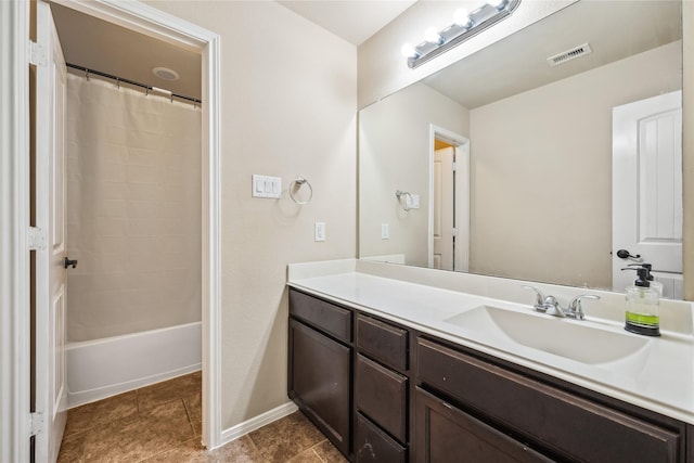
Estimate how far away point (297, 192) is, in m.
1.792
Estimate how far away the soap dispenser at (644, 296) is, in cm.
91.5
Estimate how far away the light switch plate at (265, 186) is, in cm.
167.7
